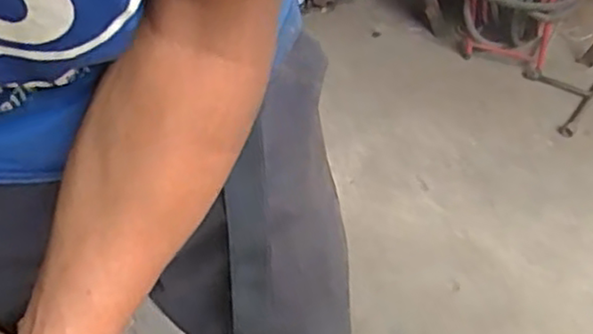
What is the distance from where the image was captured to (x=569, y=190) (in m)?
1.401

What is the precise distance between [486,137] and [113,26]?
1353mm

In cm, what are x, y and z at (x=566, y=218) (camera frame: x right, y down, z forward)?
(56.7, 11.0, 135.0)

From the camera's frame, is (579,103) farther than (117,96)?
Yes

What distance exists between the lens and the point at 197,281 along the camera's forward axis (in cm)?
57.9

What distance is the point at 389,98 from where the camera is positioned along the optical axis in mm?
1675

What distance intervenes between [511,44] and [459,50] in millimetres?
142

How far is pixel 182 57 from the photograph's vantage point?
13.62 inches

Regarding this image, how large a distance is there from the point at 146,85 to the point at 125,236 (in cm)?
8.1

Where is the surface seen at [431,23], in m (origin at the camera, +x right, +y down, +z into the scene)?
(0.370, -0.393, 1.784)

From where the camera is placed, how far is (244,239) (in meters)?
0.509

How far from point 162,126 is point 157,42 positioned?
0.042 m

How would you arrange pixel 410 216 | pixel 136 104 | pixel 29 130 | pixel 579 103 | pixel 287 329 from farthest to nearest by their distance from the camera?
pixel 579 103 → pixel 410 216 → pixel 287 329 → pixel 29 130 → pixel 136 104

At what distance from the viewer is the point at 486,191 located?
1.416m

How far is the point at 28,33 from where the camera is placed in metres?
0.278

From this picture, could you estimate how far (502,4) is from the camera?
1.608 metres

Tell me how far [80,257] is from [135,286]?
3.3cm

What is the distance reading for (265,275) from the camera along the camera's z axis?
0.541 meters

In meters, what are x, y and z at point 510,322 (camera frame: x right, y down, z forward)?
(0.384, 0.279, 1.176)

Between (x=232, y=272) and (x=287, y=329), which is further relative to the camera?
(x=287, y=329)

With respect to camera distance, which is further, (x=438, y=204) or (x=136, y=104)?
(x=438, y=204)

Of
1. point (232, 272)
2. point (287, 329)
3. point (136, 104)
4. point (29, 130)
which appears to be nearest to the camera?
point (136, 104)

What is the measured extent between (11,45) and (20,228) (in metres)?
0.280
